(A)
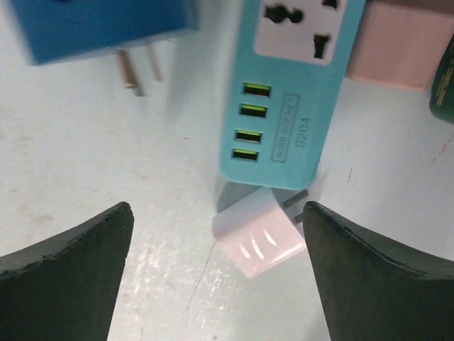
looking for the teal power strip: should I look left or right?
Right.
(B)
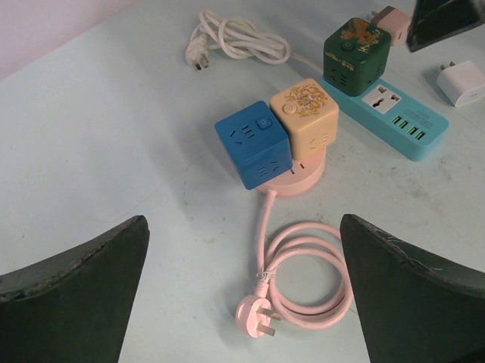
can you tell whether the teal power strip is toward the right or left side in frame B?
Right.
